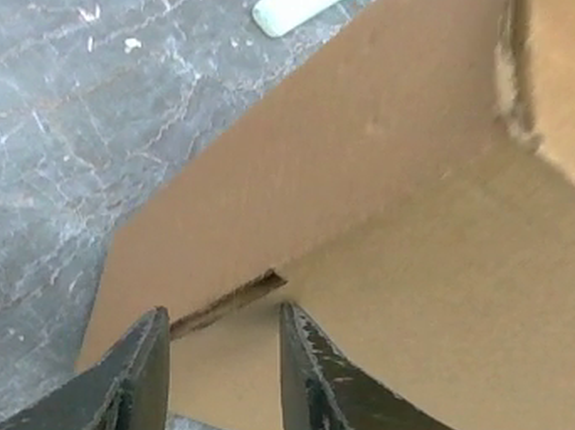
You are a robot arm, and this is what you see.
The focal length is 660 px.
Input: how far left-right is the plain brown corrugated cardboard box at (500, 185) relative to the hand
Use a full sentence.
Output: The TCP must translate sideways to align with the plain brown corrugated cardboard box, by 4.2 centimetres to the right.
